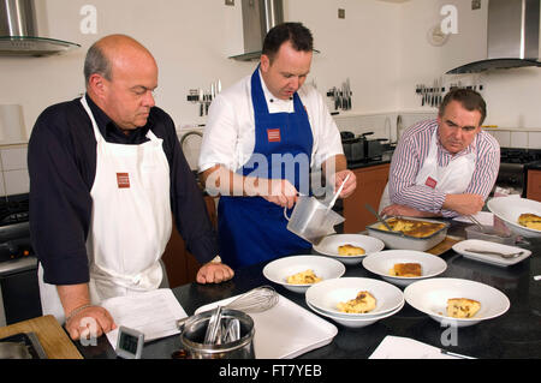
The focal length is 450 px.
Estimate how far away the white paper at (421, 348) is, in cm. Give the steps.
Opposite edges: (368, 357), (472, 357)
Physical span ≈ 21.1 cm
Span in pixels = 472 - 368 = 104 px
Depth = focal length * physical span / span in pixels = 450 * 21.1 / 104 = 91.3 cm
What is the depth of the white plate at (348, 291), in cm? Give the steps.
Opposite edges: (305, 295), (404, 297)
Physical span ≈ 25.3 cm
Span in pixels = sqrt((404 - 305)^2 + (297 - 295)^2) = 99 px
Depth = focal length * physical span / span in pixels = 450 * 25.3 / 99 = 115.0 cm
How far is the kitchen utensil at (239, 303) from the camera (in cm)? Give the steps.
Opposite edges: (177, 327), (278, 294)
Physical span ≈ 26.8 cm
Span in pixels = sqrt((278 - 177)^2 + (327 - 294)^2) = 106 px
Depth = focal length * physical span / span in pixels = 450 * 26.8 / 106 = 113.8 cm
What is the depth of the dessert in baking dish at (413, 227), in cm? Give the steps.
Opposite edges: (376, 223), (438, 232)
Physical span ≈ 22.2 cm
Span in pixels = sqrt((438 - 376)^2 + (232 - 223)^2) = 63 px
Depth = focal length * physical span / span in pixels = 450 * 22.2 / 63 = 158.6 cm
